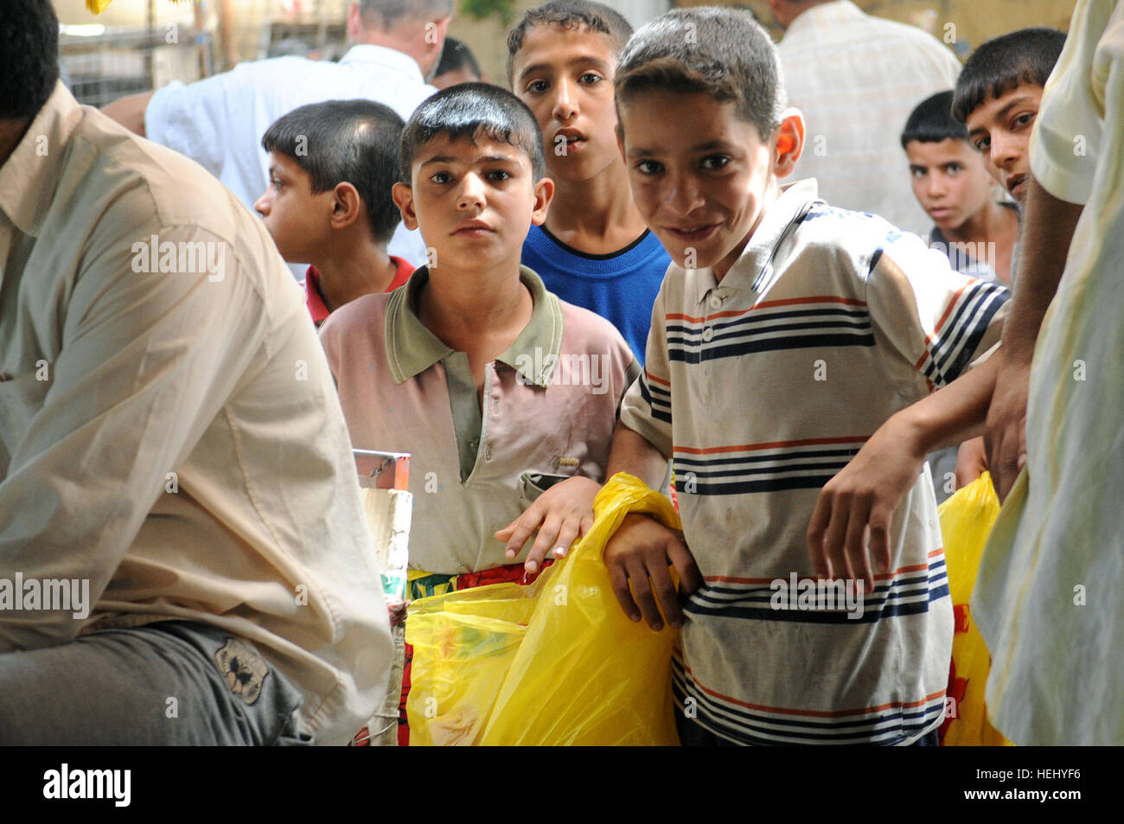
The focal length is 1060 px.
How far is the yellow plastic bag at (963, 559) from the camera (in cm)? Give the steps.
Edges: (970, 482), (980, 745)
Actual span ~ 33.6 cm
Apparent span = sqrt((980 - 970)**2 + (745 - 482)**2) = 263 px
Distance from the camera = focal length * actual span / apparent span = 1060 * 33.6 / 263 = 135.4 cm
